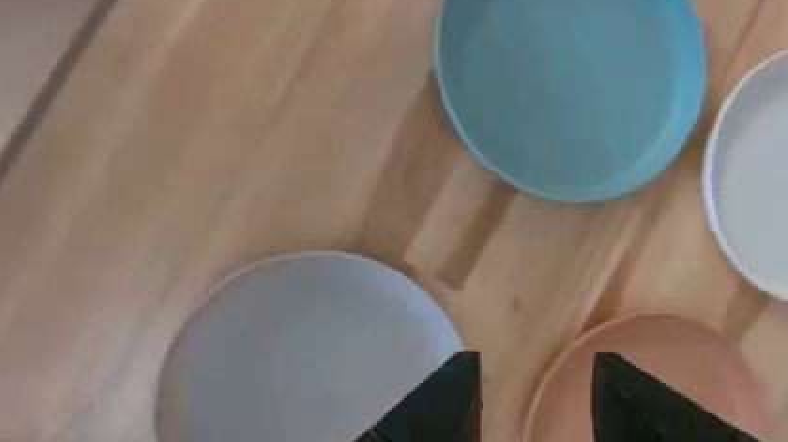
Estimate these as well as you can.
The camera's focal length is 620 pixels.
How much more forward travel do the fingers need to be level with the pale blue-green plate at (570, 29)? Use a full sentence. Answer: The along-axis distance from the fingertips to the pale blue-green plate at (570, 29) works out to 13.8 inches.
You're looking through the wrist camera. How would you move to aim straight at the pale blue-green plate at (570, 29)? Use a full sentence. Answer: Aligning the claw with the pale blue-green plate at (570, 29) in the gripper's frame takes 1.8 inches to the right and 2.7 inches up.
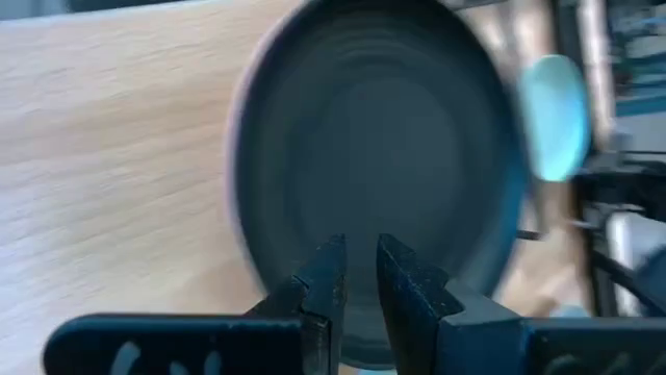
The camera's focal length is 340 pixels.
How much more forward travel do the fingers need to be level with the black plate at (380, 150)? Use a full sentence. Answer: The along-axis distance from the fingertips to the black plate works out to 3.7 inches.
You're looking through the wrist camera. How would you move to aim straight at the black plate? Use a full sentence. Answer: Aligning the claw with the black plate in the gripper's frame takes 0.6 inches to the right and 0.4 inches up.
